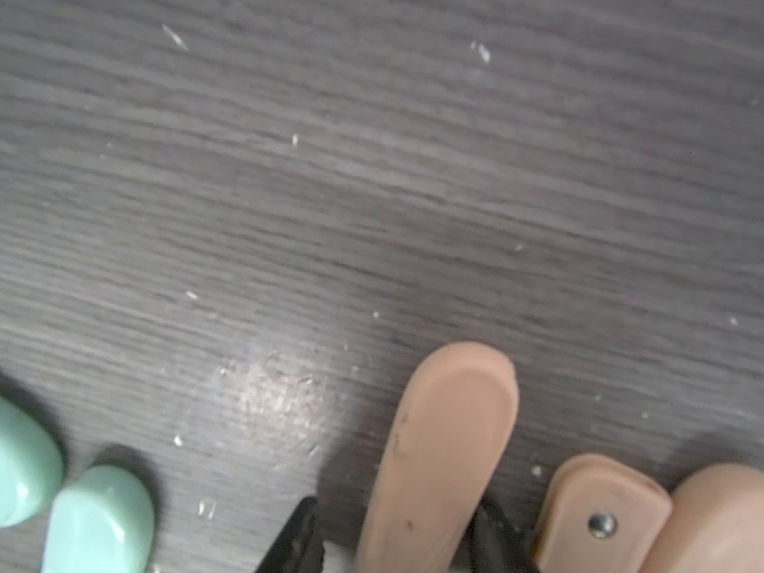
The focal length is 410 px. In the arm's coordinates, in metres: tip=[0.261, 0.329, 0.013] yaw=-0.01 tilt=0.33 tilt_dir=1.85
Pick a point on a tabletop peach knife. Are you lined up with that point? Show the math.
Tabletop peach knife: pixel (442, 433)
Going straight down, the gripper lands at: (410, 516)
Error right in the image ≈ 0.008 m
Error up in the image ≈ 0.027 m
Image right, in the arm's axes = (cos(yaw), sin(yaw)) = (cos(-0.01), sin(-0.01)) = (1.000, -0.010)
Image up, in the arm's axes = (-sin(yaw), cos(yaw)) = (0.010, 1.000)
Move = error right · image right + error up · image up = 0.008 · (1.000, -0.010) + 0.027 · (0.010, 1.000) = (0.008, 0.027) m
Goal = tip + move = (0.261, 0.329) + (0.008, 0.027) = (0.269, 0.356) m
Length of the move = √(0.008² + 0.027²) = 0.028 m
Lined up (within 0.02 m)? 0.028 ≥ 0.02, so no
